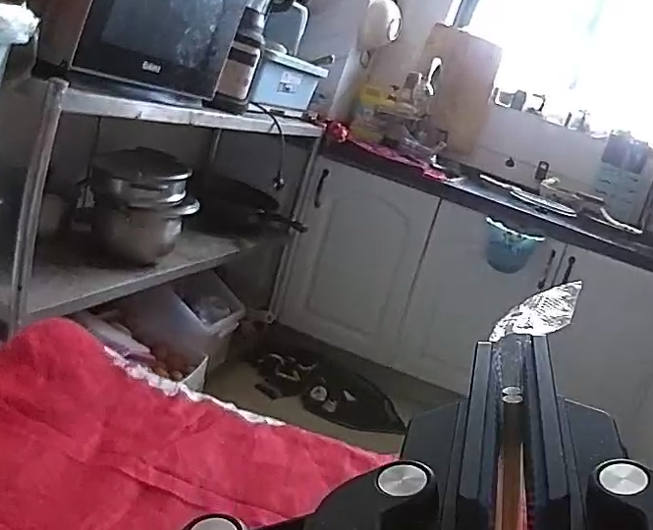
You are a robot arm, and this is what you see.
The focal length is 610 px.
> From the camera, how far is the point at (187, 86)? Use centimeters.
Around 111.6 cm
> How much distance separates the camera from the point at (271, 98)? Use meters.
Around 1.648 m
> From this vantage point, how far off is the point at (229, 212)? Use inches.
Around 69.3 in
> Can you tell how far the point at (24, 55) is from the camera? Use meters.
Around 0.792 m
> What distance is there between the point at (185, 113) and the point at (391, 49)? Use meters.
Around 1.409 m
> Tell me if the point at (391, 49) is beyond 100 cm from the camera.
Yes
